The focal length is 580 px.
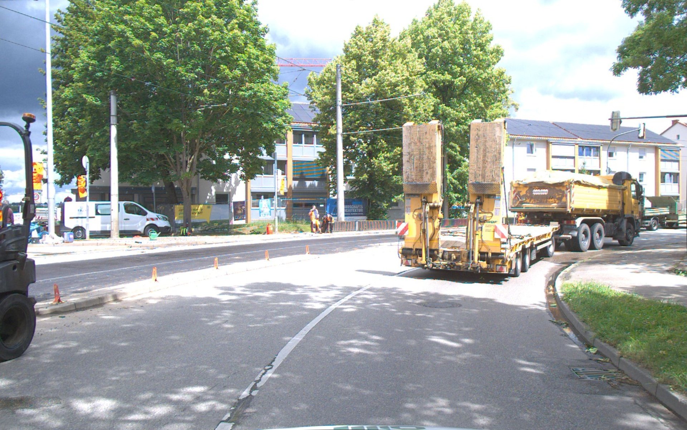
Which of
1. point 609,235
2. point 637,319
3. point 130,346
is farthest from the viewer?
point 609,235

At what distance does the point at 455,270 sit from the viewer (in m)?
12.9

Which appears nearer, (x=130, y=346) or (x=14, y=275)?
(x=14, y=275)

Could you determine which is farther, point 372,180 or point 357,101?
point 372,180

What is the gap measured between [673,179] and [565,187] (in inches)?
2179

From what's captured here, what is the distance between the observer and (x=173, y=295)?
33.8 ft

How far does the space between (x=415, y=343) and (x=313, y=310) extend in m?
2.47

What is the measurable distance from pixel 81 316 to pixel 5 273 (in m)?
2.72

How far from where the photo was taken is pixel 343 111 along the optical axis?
41.2m

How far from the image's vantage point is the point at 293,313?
28.7ft

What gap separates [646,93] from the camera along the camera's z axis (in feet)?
101

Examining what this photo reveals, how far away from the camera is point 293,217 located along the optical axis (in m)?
49.6

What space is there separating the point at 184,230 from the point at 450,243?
810 inches

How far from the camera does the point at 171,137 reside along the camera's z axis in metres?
33.9

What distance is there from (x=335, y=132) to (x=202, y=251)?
20174mm

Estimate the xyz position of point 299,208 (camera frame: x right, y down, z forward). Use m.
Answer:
(-4.32, -0.22, 50.03)

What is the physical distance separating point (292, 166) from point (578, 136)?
3344cm

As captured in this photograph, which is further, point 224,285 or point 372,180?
point 372,180

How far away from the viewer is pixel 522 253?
15.1 metres

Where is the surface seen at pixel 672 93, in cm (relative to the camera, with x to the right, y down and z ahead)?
(1327, -460, 2373)

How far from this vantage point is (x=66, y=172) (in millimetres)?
37534

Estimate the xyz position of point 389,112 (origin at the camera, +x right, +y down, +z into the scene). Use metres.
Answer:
(3.19, -7.53, 46.16)

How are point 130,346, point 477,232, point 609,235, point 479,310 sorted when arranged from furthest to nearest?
point 609,235
point 477,232
point 479,310
point 130,346
